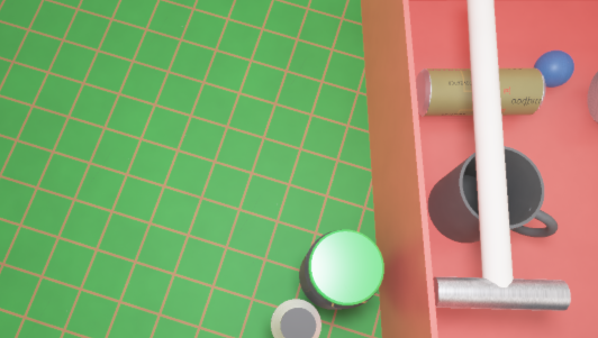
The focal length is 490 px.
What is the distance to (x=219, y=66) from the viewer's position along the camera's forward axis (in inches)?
23.72

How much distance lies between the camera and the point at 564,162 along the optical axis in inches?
23.17

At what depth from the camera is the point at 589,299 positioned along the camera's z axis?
0.544 metres

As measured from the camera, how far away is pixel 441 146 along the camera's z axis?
1.921 ft

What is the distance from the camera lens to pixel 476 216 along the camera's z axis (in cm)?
46.4

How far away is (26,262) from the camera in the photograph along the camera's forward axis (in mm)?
523

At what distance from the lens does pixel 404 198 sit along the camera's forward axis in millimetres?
437

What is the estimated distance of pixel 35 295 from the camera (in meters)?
0.514

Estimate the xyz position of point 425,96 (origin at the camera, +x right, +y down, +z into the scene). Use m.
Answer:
(0.139, -0.080, 0.553)

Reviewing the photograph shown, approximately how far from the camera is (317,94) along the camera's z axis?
23.58 inches
